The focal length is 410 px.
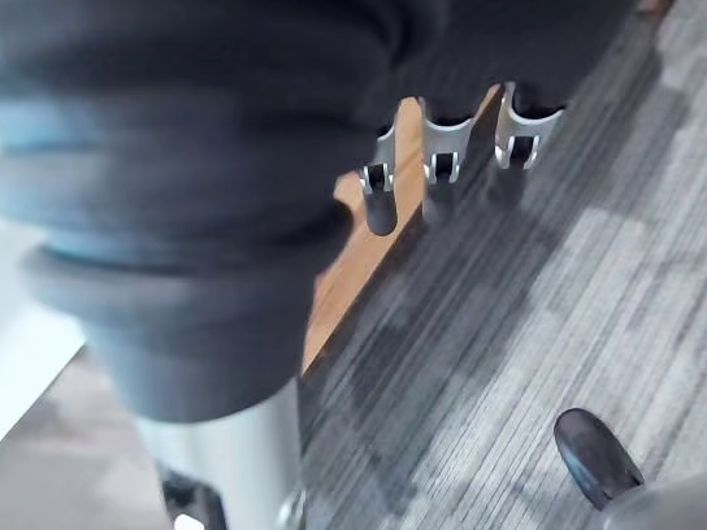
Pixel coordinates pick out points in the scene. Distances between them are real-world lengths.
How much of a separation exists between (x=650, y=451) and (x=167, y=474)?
2.083 feet

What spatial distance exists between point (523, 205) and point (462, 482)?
1.485 ft

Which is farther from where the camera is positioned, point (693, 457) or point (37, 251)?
point (693, 457)

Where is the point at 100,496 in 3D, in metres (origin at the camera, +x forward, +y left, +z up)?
(0.268, 0.168, -0.154)

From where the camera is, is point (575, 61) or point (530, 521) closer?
point (575, 61)

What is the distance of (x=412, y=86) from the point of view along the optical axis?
0.270ft

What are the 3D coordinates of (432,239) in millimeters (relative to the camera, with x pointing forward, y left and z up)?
(743, -143, 46)

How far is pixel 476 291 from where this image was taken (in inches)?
26.51

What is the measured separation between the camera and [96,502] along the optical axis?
0.268 m

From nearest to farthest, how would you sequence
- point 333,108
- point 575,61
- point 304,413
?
point 333,108 < point 575,61 < point 304,413

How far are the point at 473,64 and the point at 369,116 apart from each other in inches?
1.06

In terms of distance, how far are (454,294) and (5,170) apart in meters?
0.670

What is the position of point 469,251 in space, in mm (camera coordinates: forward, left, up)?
(706, -200, 23)

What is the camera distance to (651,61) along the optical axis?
730 mm

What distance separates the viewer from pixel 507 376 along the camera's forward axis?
23.94 inches

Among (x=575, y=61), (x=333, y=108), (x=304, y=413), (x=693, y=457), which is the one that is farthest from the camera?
(x=304, y=413)

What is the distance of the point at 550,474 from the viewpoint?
0.544 metres

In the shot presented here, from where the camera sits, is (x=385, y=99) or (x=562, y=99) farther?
(x=562, y=99)

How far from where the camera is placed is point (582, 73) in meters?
0.093

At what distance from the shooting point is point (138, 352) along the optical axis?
0.061 metres

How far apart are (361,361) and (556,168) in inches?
18.55

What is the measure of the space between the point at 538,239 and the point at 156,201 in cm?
69.8

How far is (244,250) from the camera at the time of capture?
0.058m
